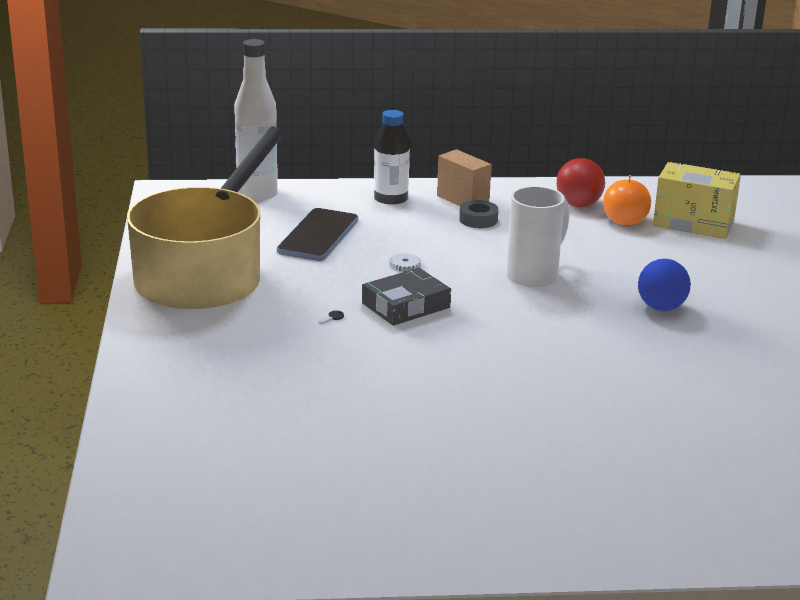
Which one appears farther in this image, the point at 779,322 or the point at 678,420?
the point at 779,322

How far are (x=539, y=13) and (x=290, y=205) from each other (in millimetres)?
3032

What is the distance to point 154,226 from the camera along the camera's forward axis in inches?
76.69

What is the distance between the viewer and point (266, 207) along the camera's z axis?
2.13 metres

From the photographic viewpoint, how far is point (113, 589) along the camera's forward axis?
1.37 metres

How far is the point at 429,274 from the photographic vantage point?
1891 millimetres

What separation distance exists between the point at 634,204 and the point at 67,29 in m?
3.55

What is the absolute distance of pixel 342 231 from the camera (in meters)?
2.05

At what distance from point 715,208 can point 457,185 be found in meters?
0.37

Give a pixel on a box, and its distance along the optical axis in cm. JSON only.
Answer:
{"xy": [406, 296], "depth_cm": 183.6}

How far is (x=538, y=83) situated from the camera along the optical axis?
8.242 feet

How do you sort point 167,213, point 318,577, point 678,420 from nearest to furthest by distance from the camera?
1. point 318,577
2. point 678,420
3. point 167,213

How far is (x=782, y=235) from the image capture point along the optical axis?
2088mm

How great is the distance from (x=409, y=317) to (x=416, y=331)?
0.03 meters

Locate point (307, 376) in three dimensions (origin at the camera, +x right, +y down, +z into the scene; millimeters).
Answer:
(-108, 90, 1715)

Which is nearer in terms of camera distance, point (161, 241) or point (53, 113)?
point (161, 241)

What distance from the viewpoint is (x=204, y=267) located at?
1.83 metres

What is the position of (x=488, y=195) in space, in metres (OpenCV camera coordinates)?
(0.130, -0.153, 2.146)
